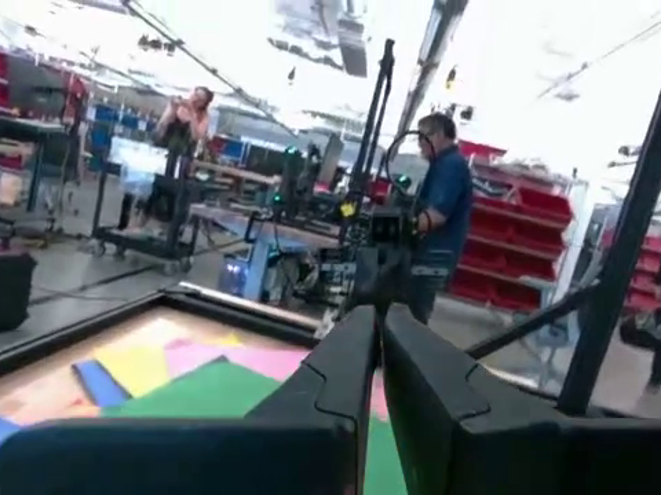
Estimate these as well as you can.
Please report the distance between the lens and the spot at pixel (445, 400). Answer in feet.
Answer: 0.2 ft
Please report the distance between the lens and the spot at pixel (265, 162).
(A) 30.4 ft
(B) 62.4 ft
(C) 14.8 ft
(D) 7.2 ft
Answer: C
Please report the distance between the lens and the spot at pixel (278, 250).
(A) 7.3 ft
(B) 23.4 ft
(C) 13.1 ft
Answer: A
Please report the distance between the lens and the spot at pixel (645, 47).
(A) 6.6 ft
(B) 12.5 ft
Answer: B
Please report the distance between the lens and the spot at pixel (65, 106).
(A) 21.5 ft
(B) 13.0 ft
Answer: B
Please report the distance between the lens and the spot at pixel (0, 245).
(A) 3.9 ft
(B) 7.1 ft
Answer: B
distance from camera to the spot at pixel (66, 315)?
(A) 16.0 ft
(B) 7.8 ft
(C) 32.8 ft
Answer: B
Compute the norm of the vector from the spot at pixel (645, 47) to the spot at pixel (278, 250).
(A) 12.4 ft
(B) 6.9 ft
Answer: A
